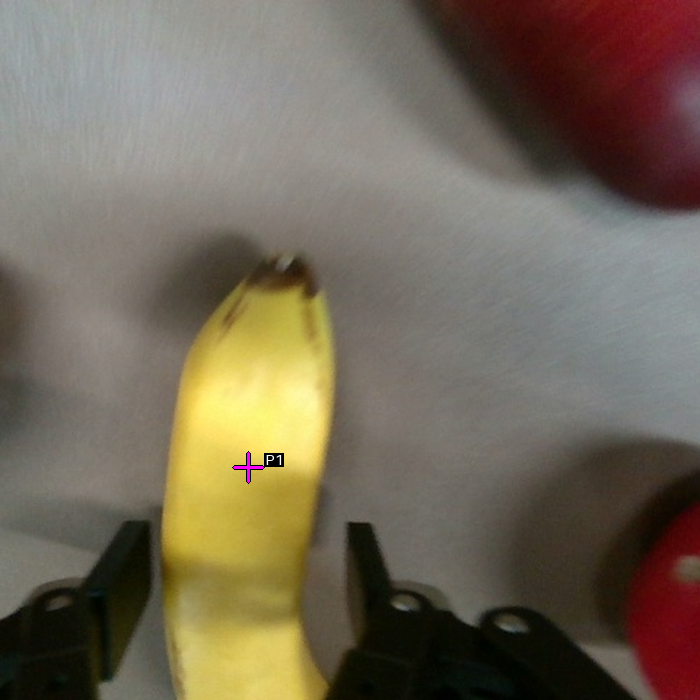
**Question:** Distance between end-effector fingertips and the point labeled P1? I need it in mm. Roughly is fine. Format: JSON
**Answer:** {"estimate_mm": 60}

